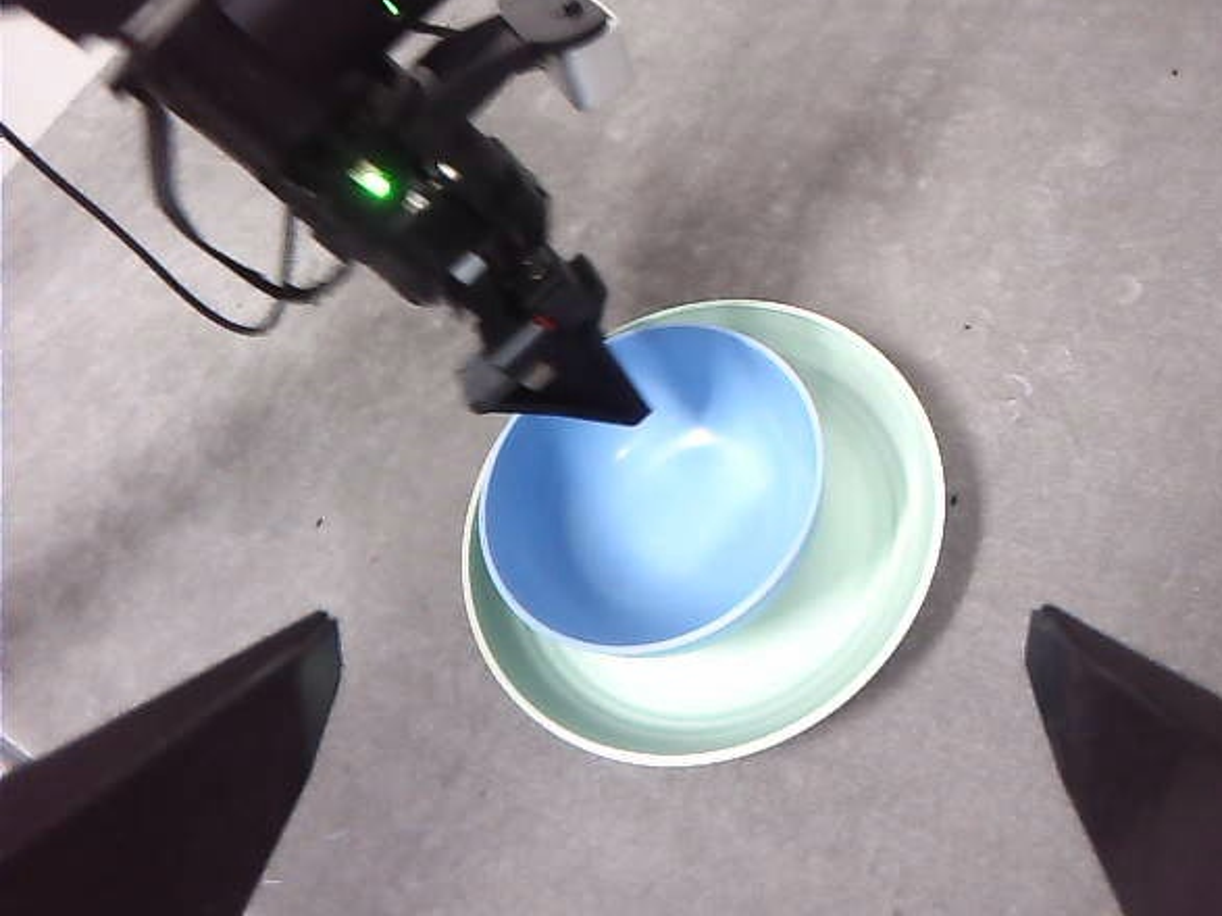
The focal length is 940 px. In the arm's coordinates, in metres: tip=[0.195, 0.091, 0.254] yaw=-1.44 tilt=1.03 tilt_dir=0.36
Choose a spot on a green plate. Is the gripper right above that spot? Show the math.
Green plate: at (723, 698)
Going straight down, the gripper lands at: (931, 904)
Gap right in the image ≈ -0.066 m
Gap up in the image ≈ 0.072 m
Image right, in the arm's axes = (cos(yaw), sin(yaw)) = (cos(-1.44), sin(-1.44)) = (0.130, -0.991)
Image up, in the arm's axes = (-sin(yaw), cos(yaw)) = (0.991, 0.130)
Move = gap right · image right + gap up · image up = -0.066 · (0.130, -0.991) + 0.072 · (0.991, 0.130) = (0.063, 0.075) m
Goal = tip + move = (0.195, 0.091) + (0.063, 0.075) = (0.258, 0.166) m
Length of the move = √(0.063² + 0.075²) = 0.098 m
Lined up (within 0.02 m)? 0.098 ≥ 0.02, so no
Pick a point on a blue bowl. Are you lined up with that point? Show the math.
Blue bowl: at (631, 540)
Going straight down, the gripper lands at: (931, 904)
Gap right in the image ≈ -0.103 m
Gap up in the image ≈ 0.140 m
Image right, in the arm's axes = (cos(yaw), sin(yaw)) = (cos(-1.44), sin(-1.44)) = (0.130, -0.991)
Image up, in the arm's axes = (-sin(yaw), cos(yaw)) = (0.991, 0.130)
Move = gap right · image right + gap up · image up = -0.103 · (0.130, -0.991) + 0.140 · (0.991, 0.130) = (0.125, 0.120) m
Goal = tip + move = (0.195, 0.091) + (0.125, 0.120) = (0.320, 0.211) m
Length of the move = √(0.125² + 0.120²) = 0.173 m
Lined up (within 0.02 m)? 0.173 ≥ 0.02, so no
